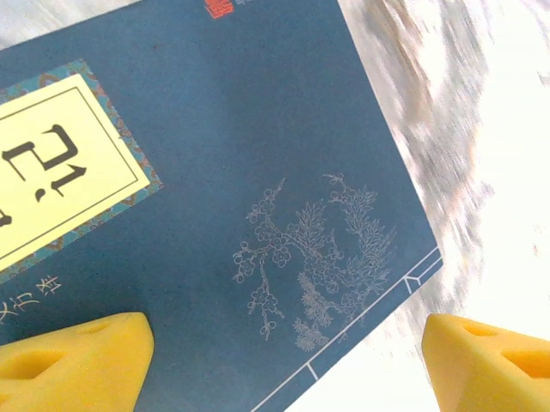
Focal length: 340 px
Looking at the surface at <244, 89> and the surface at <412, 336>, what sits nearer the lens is the surface at <244, 89>.
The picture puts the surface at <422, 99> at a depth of 13.8 centimetres.
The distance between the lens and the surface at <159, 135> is 9.0 centimetres.
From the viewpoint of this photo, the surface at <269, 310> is 10.8 centimetres away.
